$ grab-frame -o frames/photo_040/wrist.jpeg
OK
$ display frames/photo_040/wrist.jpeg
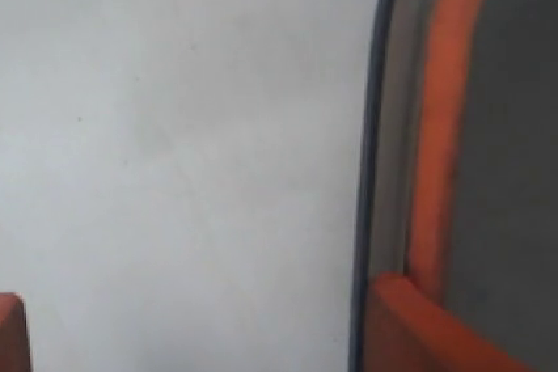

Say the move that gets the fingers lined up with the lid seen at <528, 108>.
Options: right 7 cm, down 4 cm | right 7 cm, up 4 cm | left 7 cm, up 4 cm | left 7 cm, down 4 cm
right 7 cm, up 4 cm
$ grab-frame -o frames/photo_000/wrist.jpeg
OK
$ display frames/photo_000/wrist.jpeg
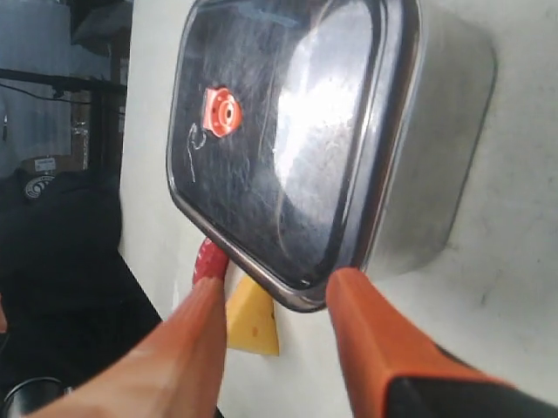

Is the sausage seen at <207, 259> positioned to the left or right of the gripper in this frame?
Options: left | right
left
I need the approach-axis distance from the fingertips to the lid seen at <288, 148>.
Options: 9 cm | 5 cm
9 cm
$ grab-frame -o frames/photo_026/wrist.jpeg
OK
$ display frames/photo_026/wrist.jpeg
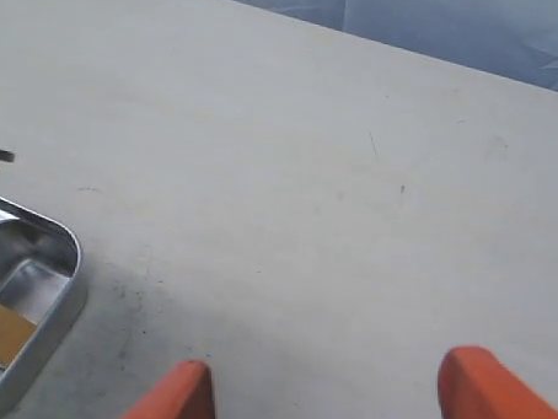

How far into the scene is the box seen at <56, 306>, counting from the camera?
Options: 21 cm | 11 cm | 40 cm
40 cm
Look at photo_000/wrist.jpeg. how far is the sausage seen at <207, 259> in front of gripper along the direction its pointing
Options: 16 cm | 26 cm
26 cm
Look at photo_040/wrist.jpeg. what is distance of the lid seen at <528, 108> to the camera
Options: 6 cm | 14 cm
14 cm
